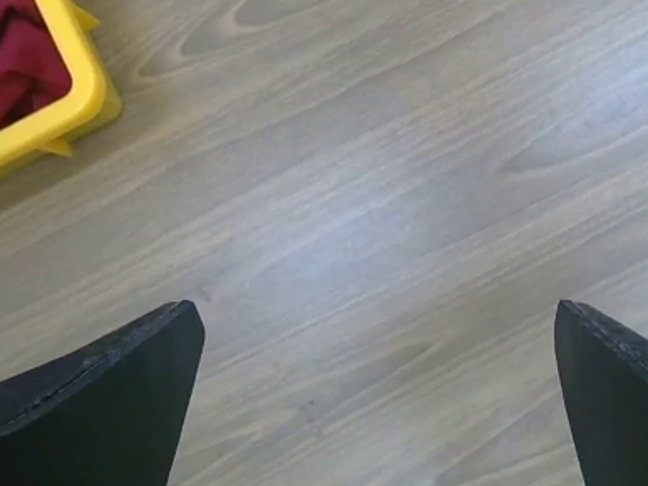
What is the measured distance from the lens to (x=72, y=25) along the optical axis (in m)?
0.329

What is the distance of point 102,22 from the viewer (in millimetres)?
392

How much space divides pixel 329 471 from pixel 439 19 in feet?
0.853

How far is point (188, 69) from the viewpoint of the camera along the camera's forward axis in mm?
384

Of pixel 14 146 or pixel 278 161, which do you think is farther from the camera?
pixel 278 161

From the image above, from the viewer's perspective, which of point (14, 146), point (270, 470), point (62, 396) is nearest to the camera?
point (62, 396)

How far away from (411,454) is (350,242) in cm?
12.3

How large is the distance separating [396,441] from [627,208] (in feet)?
0.594

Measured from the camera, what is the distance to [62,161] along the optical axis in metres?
0.394

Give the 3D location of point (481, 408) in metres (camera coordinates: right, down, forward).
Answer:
(0.087, 0.091, 0.354)

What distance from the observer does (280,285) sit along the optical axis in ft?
1.223

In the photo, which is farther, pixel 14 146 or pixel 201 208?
pixel 201 208

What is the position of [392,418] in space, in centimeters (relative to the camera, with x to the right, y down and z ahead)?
(3.9, 9.7, 36.2)

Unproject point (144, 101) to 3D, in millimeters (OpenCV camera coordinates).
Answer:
(-101, -81, 387)

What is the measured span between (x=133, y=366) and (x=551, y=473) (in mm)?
298

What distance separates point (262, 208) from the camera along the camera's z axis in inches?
14.77

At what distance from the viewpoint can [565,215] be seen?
348 millimetres

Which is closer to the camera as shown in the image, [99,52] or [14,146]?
[14,146]

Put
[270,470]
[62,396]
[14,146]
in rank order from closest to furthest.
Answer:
[62,396] → [14,146] → [270,470]

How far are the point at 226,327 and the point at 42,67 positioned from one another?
0.164m

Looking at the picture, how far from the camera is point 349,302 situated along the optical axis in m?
0.366

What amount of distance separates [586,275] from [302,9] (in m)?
0.218

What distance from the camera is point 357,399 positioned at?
36.5cm
